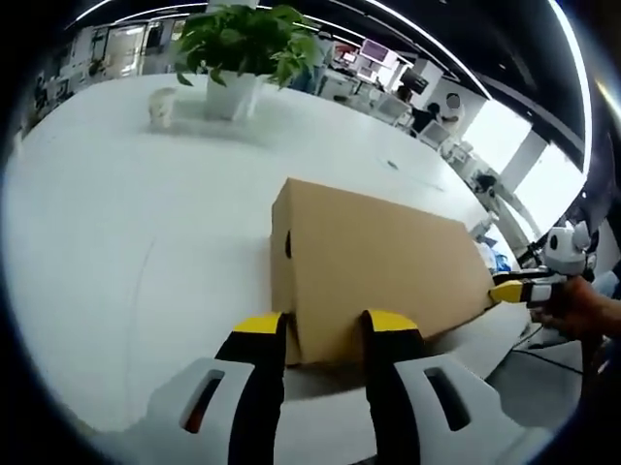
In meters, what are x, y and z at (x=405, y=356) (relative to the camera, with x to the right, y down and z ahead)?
(0.035, 0.053, 0.066)

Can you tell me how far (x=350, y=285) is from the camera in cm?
13.2

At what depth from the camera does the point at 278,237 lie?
0.554ft

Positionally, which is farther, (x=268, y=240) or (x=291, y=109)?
(x=291, y=109)

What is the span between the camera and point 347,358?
0.100 metres

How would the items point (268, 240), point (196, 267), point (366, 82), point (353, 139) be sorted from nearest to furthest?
point (196, 267), point (268, 240), point (353, 139), point (366, 82)

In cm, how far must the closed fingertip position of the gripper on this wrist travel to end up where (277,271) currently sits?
4.9

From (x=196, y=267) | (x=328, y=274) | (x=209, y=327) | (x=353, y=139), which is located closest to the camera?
(x=328, y=274)

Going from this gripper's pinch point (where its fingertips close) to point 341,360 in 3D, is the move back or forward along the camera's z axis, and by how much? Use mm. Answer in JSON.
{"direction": "back", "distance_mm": 25}

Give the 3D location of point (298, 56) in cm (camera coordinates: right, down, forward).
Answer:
(-5.2, -42.3, 38.5)

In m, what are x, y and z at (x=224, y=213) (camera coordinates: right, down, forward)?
(-0.122, -0.015, 0.247)

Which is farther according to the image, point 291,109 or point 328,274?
point 291,109

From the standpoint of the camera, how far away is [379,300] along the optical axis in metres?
0.132

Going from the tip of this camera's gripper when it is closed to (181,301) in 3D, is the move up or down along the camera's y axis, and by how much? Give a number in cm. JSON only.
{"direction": "down", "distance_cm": 2.4}

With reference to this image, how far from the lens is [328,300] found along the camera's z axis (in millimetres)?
120

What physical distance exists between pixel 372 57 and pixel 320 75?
42.01 inches

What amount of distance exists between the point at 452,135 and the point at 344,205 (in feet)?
12.272

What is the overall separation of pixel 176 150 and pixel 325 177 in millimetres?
292

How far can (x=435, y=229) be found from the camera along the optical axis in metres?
0.216

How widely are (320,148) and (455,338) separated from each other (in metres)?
0.481

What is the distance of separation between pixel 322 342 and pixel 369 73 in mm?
3863

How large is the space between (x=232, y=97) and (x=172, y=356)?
1.589 ft

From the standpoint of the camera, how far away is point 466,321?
15.1cm

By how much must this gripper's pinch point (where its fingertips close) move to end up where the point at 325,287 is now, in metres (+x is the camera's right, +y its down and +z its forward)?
(0.007, -0.012, 0.001)

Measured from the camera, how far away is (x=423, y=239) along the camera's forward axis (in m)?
0.194

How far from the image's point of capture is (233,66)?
29.4cm

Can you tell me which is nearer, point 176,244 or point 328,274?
point 328,274
